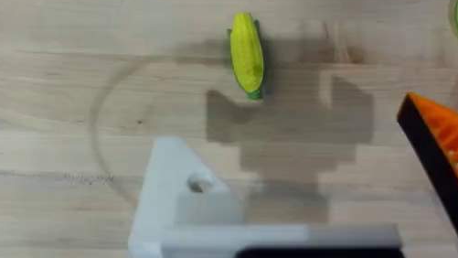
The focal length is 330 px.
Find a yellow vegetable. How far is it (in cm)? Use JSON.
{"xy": [247, 56], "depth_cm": 33.4}
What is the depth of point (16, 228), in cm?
37.4
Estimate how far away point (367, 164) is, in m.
0.38
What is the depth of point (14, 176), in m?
0.38
